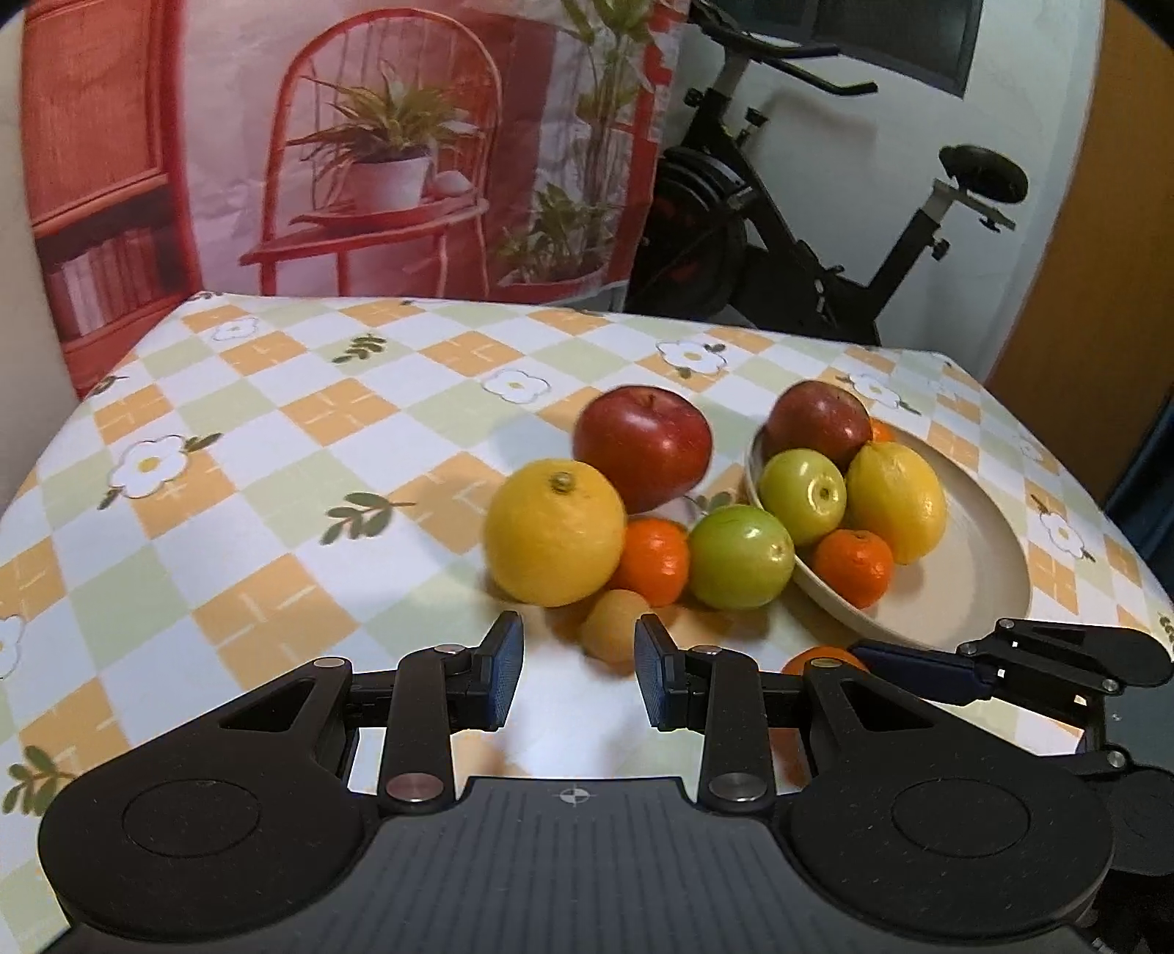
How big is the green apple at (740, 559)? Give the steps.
True size ≈ 4.3 cm
Edges: (740, 611), (742, 505)
Apparent size = sqrt((742 - 740)^2 + (611 - 505)^2) = 106 px
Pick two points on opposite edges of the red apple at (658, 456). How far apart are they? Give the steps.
True size ≈ 6.1 cm
Edges: (599, 395), (690, 490)
Apparent size = sqrt((690 - 599)^2 + (490 - 395)^2) = 132 px
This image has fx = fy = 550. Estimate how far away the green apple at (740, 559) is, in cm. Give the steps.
Depth = focal length * true size / apparent size = 550 * 4.3 / 106 = 22.3 cm
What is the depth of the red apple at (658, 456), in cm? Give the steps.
Depth = focal length * true size / apparent size = 550 * 6.1 / 132 = 25.4 cm
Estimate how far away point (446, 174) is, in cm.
76.7
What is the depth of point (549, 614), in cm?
22.3
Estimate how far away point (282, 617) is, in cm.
19.8
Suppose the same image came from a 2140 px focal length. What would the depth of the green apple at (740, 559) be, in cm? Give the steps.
Depth = focal length * true size / apparent size = 2140 * 4.3 / 106 = 86.8 cm
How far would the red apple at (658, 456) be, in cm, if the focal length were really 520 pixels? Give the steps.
Depth = focal length * true size / apparent size = 520 * 6.1 / 132 = 24.0 cm
